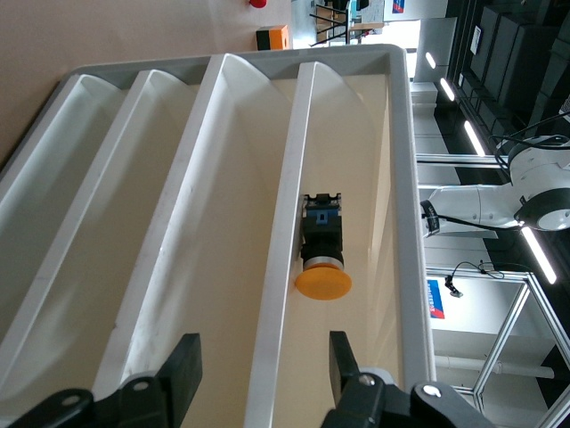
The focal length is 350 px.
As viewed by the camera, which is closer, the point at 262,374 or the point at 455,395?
the point at 455,395

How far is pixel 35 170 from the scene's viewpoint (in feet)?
0.854

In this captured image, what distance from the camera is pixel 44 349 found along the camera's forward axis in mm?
193

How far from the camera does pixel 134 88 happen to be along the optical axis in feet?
0.893

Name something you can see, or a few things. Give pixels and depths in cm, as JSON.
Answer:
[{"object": "small push-button", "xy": [321, 249], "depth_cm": 23.1}]

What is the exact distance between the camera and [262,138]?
29.9 cm

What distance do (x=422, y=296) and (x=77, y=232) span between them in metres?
0.202

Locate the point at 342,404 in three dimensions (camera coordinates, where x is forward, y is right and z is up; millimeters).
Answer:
(97, 15, -53)

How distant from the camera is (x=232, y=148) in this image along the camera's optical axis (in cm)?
27.4

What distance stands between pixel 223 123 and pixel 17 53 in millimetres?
167

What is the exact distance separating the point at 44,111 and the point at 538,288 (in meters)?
2.017

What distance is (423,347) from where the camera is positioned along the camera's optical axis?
0.475ft

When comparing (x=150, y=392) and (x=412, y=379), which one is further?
(x=412, y=379)

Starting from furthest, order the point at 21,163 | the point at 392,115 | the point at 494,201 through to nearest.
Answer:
the point at 494,201, the point at 21,163, the point at 392,115

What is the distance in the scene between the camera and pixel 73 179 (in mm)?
280

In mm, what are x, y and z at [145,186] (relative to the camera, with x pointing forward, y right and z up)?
(268, -111, 24)

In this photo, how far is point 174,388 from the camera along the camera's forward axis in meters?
0.121

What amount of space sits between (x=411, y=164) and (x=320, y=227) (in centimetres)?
7.3
